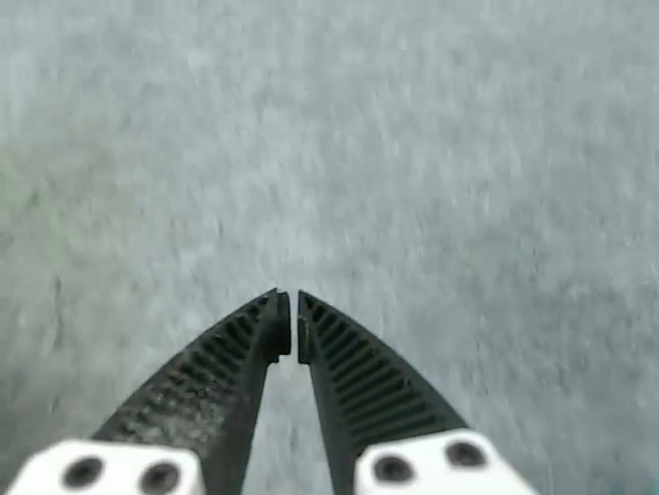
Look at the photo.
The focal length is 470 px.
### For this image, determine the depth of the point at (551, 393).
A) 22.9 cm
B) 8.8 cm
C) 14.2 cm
A) 22.9 cm

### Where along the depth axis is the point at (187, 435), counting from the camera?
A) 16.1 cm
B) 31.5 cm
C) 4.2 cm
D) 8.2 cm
D) 8.2 cm

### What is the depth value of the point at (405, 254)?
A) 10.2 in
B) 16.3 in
A) 10.2 in

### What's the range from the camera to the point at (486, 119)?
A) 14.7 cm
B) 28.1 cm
B) 28.1 cm

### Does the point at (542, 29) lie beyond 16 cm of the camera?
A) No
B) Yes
B) Yes

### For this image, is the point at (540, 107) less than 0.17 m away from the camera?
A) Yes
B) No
B) No

